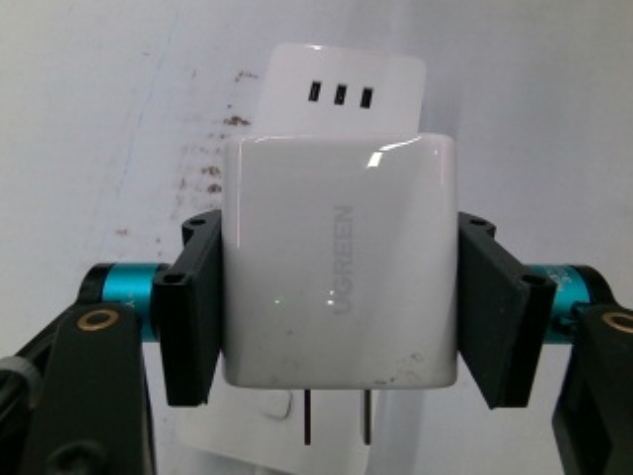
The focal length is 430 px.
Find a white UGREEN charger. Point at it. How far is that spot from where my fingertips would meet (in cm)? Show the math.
Where the fingertips would meet: at (333, 262), depth ≈ 11.2 cm
White UGREEN charger: at (339, 212), depth ≈ 8.9 cm
Forward = object depth - fingertip depth = 8.9 - 11.2 = -2.3 cm
Right of the fingertips ≈ -0.1 cm
Down from the fingertips ≈ -1.2 cm
Distance = √(forward² + right² + down²) = √((-2.3)² + (-0.1)² + (-1.2)²) = 2.6 cm
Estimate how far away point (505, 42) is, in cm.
26.0
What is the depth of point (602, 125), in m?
0.24
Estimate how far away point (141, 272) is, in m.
0.09
